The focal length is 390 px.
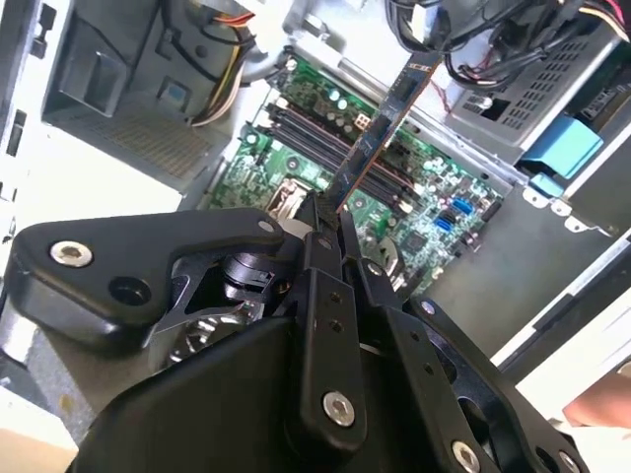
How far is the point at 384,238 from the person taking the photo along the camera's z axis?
37.8cm

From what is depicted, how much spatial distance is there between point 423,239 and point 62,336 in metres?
0.37

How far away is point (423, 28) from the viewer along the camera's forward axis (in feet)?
0.97

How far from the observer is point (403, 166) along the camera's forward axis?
35.5 centimetres

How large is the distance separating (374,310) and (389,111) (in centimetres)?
9.2

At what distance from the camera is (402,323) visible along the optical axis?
94 mm

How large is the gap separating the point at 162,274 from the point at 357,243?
77mm

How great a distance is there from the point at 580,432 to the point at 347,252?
0.93m

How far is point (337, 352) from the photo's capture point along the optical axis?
0.248ft

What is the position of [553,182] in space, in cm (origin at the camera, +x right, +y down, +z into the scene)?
(13.5, -3.0, 21.9)

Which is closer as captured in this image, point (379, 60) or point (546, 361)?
point (546, 361)

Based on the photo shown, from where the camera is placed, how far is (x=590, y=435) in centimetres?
76.5

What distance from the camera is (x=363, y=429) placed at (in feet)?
0.20

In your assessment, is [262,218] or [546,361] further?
[546,361]

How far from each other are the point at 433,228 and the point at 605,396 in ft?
1.99

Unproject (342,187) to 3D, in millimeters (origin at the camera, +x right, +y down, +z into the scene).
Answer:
(12, -20, 162)

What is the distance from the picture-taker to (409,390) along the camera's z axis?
0.245ft

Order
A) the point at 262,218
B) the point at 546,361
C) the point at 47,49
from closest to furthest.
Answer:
the point at 262,218
the point at 47,49
the point at 546,361

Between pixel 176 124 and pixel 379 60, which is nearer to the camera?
pixel 176 124

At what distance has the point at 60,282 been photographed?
6.2 cm

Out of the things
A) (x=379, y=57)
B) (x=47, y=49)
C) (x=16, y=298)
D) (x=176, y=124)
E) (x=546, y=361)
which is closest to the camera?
(x=16, y=298)

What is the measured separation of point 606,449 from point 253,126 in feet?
2.89

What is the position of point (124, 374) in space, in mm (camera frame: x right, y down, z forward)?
(-32, 23, 64)
